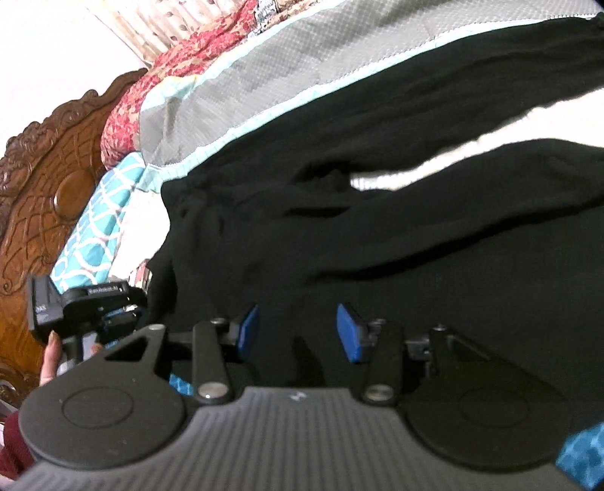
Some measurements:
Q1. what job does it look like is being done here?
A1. it looks like a dark garment is being handled on a bed, maybe to fold it.

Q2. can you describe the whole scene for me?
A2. a black piece of clothing is spread out on a bed with a carved wooden headboard, with patterned bedding and a red floral fabric behind it. a gripper with blue-tipped fingers is at the bottom of the view, and a hand is holding another dark device on the left.

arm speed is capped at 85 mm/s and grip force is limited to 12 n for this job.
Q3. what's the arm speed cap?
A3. 85 mm/s

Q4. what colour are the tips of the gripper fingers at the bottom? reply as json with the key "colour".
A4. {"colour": "blue"}

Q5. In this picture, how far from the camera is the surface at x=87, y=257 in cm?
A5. roughly 60.8 cm

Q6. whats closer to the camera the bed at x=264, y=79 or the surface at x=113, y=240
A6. the bed at x=264, y=79

